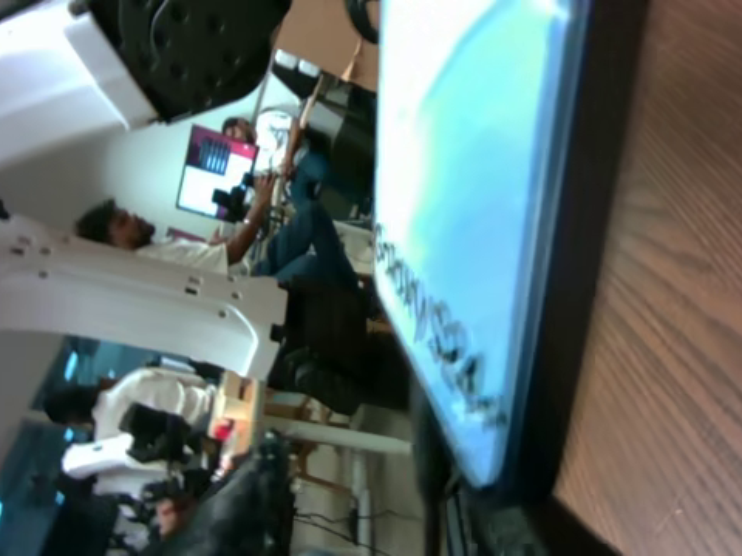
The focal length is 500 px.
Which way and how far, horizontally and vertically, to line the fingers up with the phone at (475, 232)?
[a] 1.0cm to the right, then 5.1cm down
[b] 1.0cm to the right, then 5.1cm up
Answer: b
